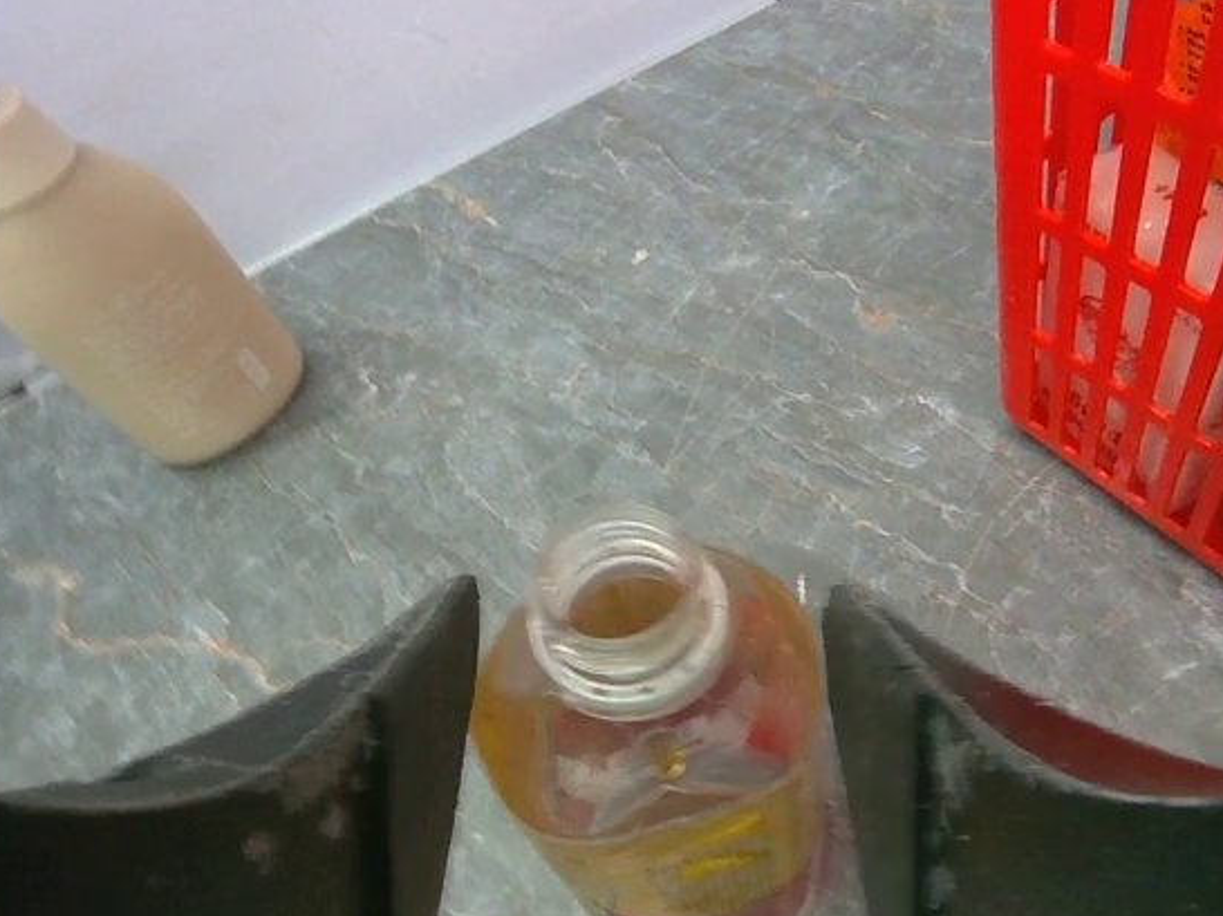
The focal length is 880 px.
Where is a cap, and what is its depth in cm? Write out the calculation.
Pixel: (12, 153)
Edge pixels: (13, 88), (13, 204)
Apparent size = 204 - 88 = 116 px
True size ~ 4.0 cm
Depth = focal length * true size / apparent size = 880 * 4.0 / 116 = 30.3 cm
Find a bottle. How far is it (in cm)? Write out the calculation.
Pixel: (92, 258)
Edge pixels: (22, 340), (171, 191)
Apparent size = sqrt((171 - 22)**2 + (340 - 191)**2) = 211 px
True size ~ 8.4 cm
Depth = focal length * true size / apparent size = 880 * 8.4 / 211 = 35.0 cm
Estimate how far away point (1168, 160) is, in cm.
20.8
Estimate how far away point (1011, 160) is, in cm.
24.3
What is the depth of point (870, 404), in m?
0.37
